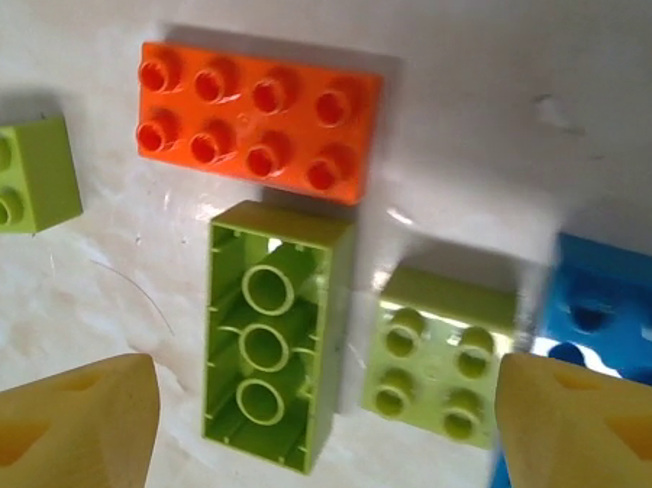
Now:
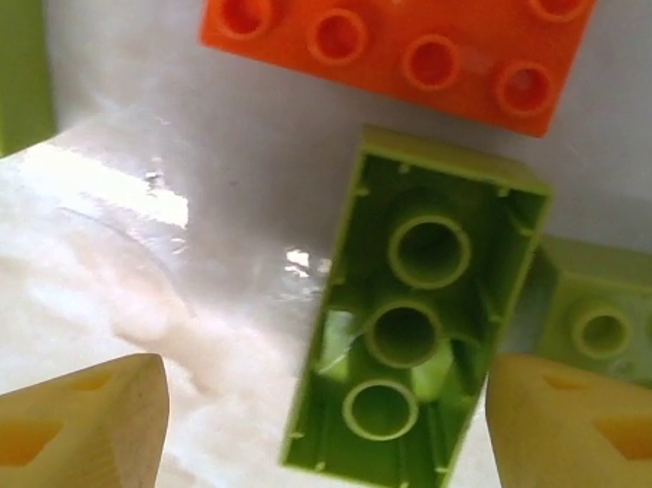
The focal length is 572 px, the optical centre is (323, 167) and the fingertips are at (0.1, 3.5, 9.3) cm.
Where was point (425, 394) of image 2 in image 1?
[290, 392]
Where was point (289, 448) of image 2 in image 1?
[204, 425]
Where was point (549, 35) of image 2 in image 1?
[329, 138]
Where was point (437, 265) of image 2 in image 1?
[277, 298]
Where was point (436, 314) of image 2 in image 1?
[281, 333]
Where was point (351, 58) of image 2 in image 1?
[213, 162]
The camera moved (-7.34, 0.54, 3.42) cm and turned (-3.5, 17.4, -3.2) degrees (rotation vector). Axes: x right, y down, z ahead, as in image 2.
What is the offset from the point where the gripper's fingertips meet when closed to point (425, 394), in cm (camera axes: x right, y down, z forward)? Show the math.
In image 1: (290, 392)
Lens distortion: small
Corrected for the turn = (290, 392) rotated by (3.5, -17.4, 3.2) degrees = (97, 359)
Parallax in x = 97 − 425 = -328 px
Pixels from centre = 97 − 323 = -226 px
Depth = (focal length × move right − pixels from centre × move ahead) ÷ parallax = (572 × (-7.34) − (-226) × 3.42) ÷ (-328) = (-4198.48 − (-772.92)) ÷ (-328) = -3425.56 ÷ (-328) = 10.4 cm
Right of the camera = (x − centre x) × depth ÷ focal length = (425 − 323) × 10.4 ÷ 572 = 1.9 cm
Down from the camera = (y − centre y) × depth ÷ focal length = (394 − 167) × 10.4 ÷ 572 = 4.1 cm
From the fingertips = (right, down, depth) − fingertips = (1.9, 4.1, 10.4) − (0.1, 3.5, 9.3) = (1.8, 0.6, 1.1) cm
Would the fingertips close on that exact spot? maybe
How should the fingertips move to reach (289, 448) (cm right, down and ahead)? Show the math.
In image 1: (204, 425)
Lens distortion: small
Corrected for the turn = (204, 425) rotated by (3.5, -17.4, 3.2) degrees = (-5, 400)
Parallax in x = -5 − 289 = -294 px
Pixels from centre = -5 − 323 = -328 px
Depth = (focal length × move right − pixels from centre × move ahead) ÷ parallax = (572 × (-7.34) − (-328) × 3.42) ÷ (-294) = (-4198.48 − (-1121.76)) ÷ (-294) = -3076.72 ÷ (-294) = 10.5 cm
Right of the camera = (x − centre x) × depth ÷ focal length = (289 − 323) × 10.5 ÷ 572 = -0.6 cm
Down from the camera = (y − centre y) × depth ÷ focal length = (448 − 167) × 10.5 ÷ 572 = 5.2 cm
From the fingertips = (right, down, depth) − fingertips = (-0.6, 5.2, 10.5) − (0.1, 3.5, 9.3) = (-0.7, 1.7, 1.2) cm
Would the fingertips close on that exact spot? no
